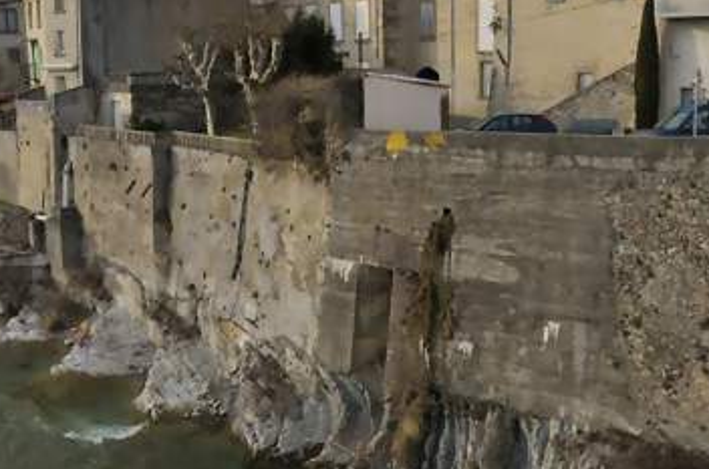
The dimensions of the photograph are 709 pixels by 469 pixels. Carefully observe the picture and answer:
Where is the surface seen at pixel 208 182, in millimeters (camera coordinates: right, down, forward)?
(-3615, -1297, 20736)

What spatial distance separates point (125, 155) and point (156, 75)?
478cm

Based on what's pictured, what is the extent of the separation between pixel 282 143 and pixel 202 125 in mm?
9970

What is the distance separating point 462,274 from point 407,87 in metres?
4.09

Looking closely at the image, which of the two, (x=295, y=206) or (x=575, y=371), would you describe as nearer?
(x=575, y=371)

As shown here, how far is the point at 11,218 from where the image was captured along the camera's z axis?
28.5m

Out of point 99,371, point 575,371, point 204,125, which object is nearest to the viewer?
point 575,371

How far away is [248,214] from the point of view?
19.2 metres

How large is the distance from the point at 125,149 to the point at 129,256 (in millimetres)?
3043

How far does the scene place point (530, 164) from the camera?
13.8 meters

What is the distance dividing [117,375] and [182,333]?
6.30 ft

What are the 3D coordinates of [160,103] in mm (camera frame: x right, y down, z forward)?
(-6345, -4276, 27146)

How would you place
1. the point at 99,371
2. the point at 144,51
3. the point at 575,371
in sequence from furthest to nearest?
the point at 144,51, the point at 99,371, the point at 575,371

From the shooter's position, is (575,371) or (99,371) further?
(99,371)

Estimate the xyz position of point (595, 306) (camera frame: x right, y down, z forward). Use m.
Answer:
(3.62, 1.09, 13.41)

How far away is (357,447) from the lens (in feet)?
52.3

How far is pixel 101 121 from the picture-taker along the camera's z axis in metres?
29.2

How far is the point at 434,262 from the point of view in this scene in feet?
49.7

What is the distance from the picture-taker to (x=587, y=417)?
1353 cm

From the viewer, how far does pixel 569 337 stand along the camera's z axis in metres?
13.7

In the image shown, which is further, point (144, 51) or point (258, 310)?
point (144, 51)

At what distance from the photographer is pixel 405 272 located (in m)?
15.7

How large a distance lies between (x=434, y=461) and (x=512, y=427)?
60.9 inches
